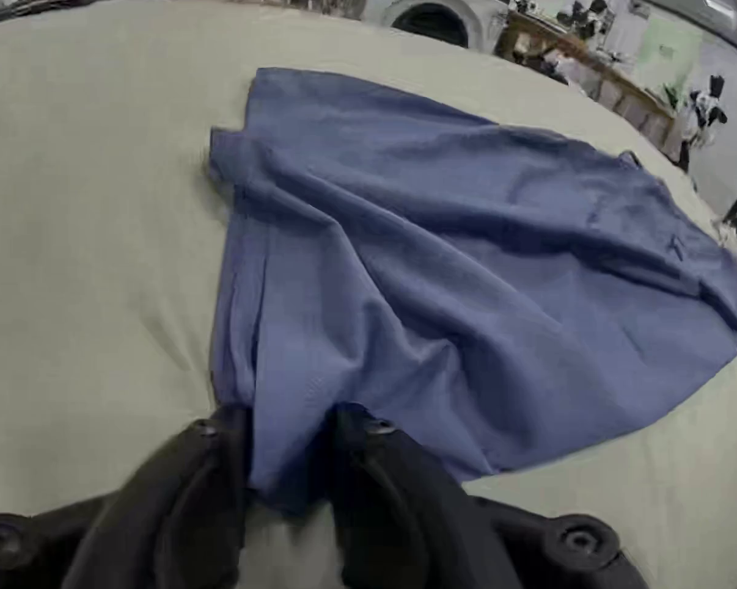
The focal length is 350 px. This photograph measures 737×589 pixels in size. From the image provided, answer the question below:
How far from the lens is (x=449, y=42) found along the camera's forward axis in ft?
3.974

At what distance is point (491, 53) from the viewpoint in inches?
48.87

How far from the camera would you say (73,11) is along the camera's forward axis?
1.133 feet

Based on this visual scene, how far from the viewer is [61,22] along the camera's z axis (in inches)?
11.61

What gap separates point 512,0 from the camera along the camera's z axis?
1048 mm
